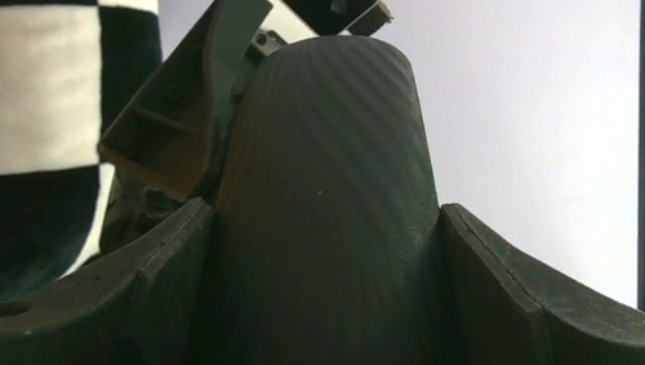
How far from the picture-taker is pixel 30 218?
1.579 feet

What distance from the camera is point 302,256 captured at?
0.383 feet

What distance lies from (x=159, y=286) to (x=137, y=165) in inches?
5.02

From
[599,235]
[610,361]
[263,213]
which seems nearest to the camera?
[610,361]

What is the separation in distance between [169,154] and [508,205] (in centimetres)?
77.5

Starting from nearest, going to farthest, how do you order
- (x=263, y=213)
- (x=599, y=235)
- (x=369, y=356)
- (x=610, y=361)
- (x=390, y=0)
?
(x=610, y=361) < (x=369, y=356) < (x=263, y=213) < (x=390, y=0) < (x=599, y=235)

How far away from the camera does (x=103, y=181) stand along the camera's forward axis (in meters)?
0.533

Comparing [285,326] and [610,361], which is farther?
[285,326]

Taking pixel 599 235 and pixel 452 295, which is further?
pixel 599 235

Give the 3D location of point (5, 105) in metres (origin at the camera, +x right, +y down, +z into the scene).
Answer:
(-0.267, -0.065, 0.467)

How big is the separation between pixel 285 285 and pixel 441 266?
3.6 cm

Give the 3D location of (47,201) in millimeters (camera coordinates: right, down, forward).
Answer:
(-240, 16, 491)

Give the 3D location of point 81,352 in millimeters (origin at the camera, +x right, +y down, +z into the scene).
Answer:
(-30, 21, 70)

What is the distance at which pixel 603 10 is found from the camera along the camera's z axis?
0.843 m

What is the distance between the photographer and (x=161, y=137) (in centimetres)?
22.3

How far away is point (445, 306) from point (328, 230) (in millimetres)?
30

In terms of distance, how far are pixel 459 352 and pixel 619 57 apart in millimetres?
898

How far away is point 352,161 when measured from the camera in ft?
0.436

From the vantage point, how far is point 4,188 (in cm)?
46.7

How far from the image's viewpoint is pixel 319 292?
11.2cm

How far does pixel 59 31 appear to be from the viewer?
482 mm

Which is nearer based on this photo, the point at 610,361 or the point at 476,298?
the point at 610,361

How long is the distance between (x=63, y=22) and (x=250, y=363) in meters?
0.464
